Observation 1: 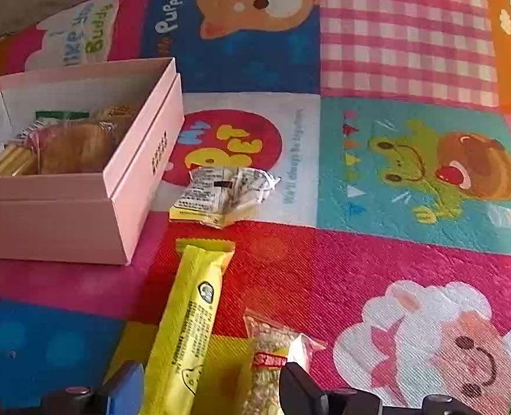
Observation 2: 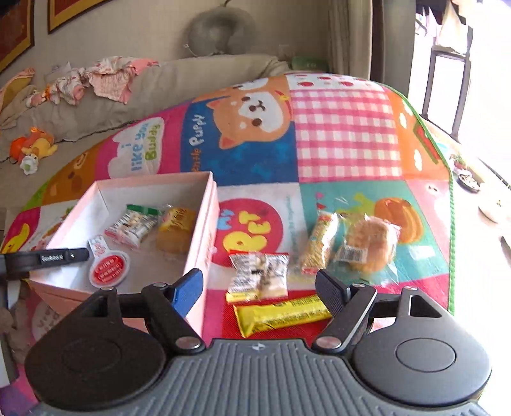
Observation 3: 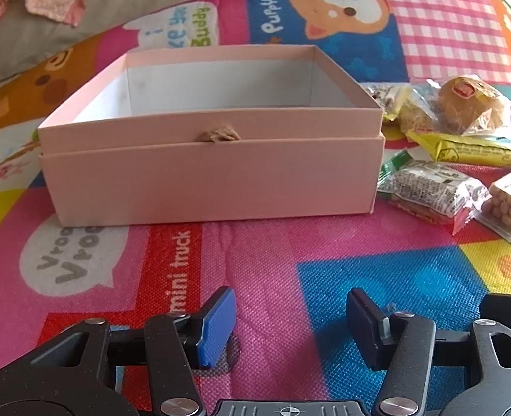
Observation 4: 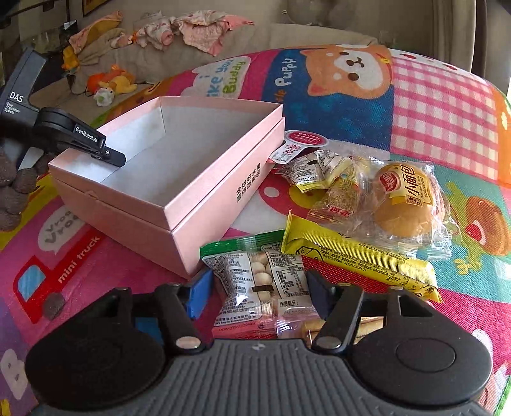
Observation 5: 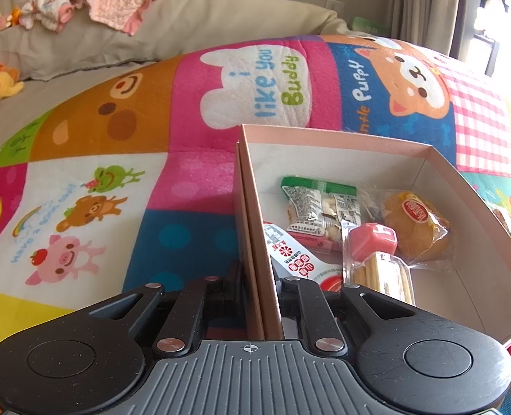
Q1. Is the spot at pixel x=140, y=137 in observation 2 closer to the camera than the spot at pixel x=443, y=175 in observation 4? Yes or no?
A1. No

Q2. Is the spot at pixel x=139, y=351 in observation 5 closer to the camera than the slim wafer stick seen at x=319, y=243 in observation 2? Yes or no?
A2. Yes

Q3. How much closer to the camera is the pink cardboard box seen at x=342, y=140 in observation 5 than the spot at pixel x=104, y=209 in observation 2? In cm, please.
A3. 12.0 centimeters

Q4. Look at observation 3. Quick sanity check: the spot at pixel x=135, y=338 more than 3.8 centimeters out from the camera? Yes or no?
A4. Yes

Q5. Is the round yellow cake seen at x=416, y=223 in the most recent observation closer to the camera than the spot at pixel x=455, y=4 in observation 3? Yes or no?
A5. Yes

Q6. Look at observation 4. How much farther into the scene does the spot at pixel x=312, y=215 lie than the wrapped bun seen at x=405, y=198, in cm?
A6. 5.0 centimeters

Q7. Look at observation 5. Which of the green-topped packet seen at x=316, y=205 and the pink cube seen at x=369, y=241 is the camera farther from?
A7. The green-topped packet

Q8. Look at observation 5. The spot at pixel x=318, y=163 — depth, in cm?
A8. 22.5 centimeters

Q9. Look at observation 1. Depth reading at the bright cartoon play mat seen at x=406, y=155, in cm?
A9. 37.0 centimeters

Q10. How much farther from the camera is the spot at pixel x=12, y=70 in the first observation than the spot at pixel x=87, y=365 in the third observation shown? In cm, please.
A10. 41.8 centimeters

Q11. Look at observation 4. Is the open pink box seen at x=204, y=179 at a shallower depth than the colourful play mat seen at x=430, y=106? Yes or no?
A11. Yes

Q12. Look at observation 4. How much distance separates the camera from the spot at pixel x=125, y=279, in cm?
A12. 16.6 centimeters

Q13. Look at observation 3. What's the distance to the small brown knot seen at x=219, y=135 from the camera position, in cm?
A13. 18.7 centimeters

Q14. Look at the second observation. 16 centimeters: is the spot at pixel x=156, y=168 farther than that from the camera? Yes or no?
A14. Yes

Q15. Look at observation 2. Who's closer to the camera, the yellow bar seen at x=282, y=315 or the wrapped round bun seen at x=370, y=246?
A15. The yellow bar

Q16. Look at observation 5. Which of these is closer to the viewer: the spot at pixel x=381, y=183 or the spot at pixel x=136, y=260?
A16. The spot at pixel x=136, y=260

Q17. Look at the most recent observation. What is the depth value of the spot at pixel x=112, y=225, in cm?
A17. 19.8 centimeters

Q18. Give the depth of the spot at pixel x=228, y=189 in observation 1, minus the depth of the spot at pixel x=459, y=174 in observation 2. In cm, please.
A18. -124.2 centimeters

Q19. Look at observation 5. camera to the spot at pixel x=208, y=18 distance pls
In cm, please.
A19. 73.2 centimeters

